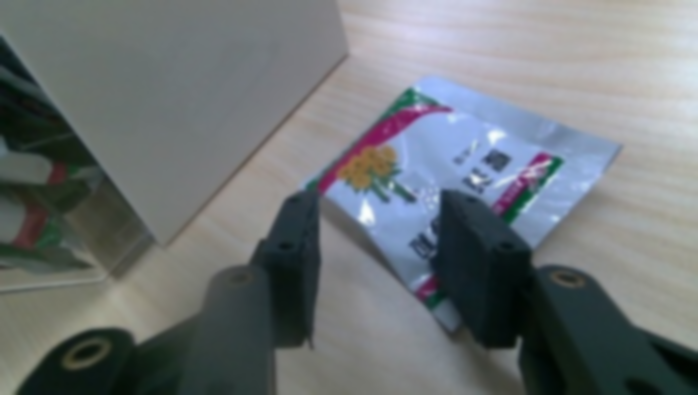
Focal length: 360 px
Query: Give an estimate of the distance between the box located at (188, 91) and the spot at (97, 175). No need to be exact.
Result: It's about 4 cm.
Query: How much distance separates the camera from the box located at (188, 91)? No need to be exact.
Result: Roughly 12 cm from the viewpoint.
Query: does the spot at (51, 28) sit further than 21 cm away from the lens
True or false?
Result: false
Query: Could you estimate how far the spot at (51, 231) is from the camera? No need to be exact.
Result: It's roughly 12 cm from the lens.
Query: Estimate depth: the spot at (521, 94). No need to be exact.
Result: I'd estimate 14 cm.
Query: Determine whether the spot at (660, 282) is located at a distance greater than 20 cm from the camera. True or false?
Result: false
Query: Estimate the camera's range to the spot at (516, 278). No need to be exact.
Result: Roughly 7 cm from the viewpoint.
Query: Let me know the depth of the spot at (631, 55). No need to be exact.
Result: Close to 14 cm.
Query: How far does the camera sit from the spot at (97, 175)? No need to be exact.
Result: Approximately 12 cm.
